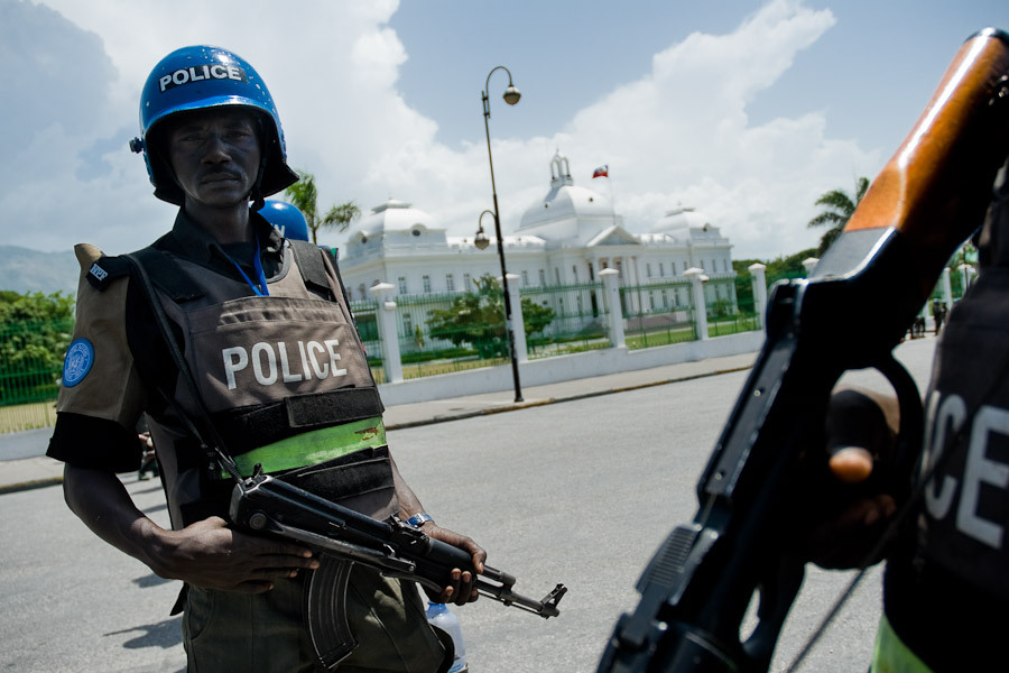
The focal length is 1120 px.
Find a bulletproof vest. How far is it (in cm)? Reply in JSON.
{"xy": [270, 385], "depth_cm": 188.3}
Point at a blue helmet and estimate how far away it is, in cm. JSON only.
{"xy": [200, 93], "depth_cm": 192.7}
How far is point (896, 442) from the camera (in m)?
1.631
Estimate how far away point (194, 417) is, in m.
1.860
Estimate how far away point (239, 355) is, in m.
1.879
